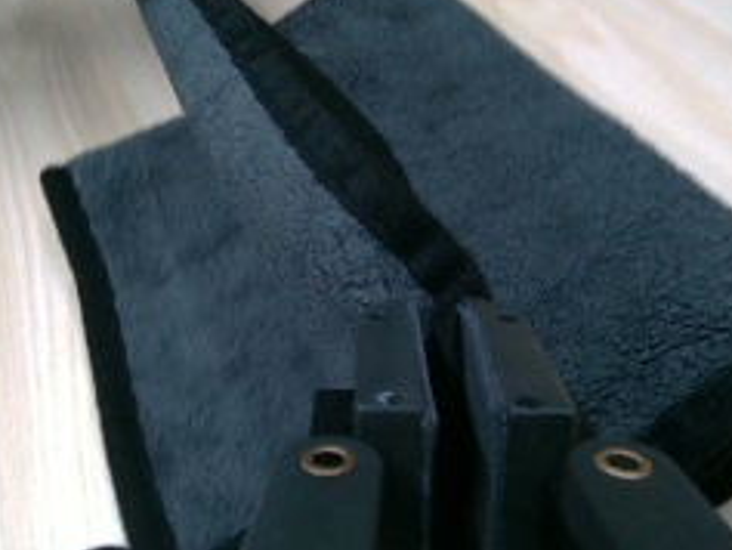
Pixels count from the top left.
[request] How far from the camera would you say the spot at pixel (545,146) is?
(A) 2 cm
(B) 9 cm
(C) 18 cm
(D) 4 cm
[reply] (C)
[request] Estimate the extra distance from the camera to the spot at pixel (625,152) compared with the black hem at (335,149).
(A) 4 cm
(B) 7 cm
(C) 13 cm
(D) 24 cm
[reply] (A)
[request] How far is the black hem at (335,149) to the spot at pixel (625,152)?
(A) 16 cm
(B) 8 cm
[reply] (B)
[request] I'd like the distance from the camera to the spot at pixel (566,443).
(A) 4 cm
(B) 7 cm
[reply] (B)
